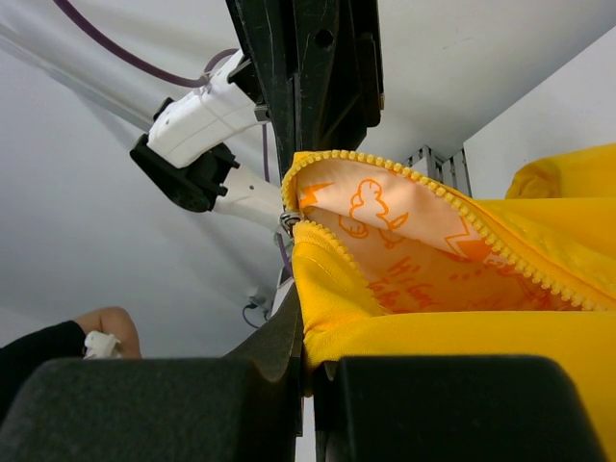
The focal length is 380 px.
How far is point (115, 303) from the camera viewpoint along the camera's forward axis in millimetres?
1606

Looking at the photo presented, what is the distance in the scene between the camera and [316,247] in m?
0.13

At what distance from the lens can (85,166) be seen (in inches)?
41.37

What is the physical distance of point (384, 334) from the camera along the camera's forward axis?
85 mm

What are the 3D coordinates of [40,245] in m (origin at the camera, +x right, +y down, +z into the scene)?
(-0.980, 0.036, 1.338)

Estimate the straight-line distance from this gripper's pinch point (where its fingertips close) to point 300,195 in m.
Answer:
0.04

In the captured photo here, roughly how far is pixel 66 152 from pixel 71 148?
2.3cm

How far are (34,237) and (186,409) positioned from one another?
63.12 inches

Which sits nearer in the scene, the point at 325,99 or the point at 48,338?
the point at 325,99

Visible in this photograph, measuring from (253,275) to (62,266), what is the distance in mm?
739

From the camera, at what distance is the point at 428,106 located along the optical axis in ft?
2.56

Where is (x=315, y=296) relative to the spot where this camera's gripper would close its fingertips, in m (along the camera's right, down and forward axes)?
(0.003, -0.004, -0.038)

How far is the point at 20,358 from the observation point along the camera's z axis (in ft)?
2.84

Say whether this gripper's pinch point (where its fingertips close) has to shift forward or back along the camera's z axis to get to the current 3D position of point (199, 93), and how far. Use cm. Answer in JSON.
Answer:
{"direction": "forward", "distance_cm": 23.0}

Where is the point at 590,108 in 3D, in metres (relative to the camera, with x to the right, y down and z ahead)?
(0.374, -0.173, 0.509)

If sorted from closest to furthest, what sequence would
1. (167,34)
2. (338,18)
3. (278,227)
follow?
(338,18) → (278,227) → (167,34)

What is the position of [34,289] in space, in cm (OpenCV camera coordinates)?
(-117.5, 22.3, 156.5)

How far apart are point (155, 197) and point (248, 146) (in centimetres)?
40.3

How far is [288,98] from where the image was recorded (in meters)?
0.17

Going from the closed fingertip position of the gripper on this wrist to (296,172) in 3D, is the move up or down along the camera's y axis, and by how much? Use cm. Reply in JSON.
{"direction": "up", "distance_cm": 4.8}

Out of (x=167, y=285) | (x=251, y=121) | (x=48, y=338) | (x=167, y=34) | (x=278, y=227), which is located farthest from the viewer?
(x=167, y=285)

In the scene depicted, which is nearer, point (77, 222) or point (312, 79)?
point (312, 79)

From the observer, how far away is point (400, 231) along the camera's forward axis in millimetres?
146

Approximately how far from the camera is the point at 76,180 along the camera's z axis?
1094 mm

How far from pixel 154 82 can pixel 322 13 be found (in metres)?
0.79
